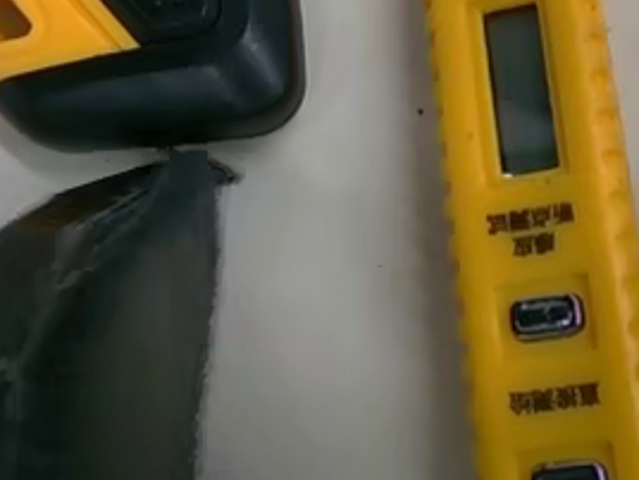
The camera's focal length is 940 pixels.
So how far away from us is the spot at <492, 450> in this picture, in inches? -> 3.5 inches
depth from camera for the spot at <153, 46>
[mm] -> 96 millimeters
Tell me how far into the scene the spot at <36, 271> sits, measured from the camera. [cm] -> 7.0 centimeters
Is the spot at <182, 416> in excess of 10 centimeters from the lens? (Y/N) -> N
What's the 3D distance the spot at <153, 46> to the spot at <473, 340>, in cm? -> 4.3 centimeters
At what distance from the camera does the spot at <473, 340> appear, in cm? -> 9.0 centimeters
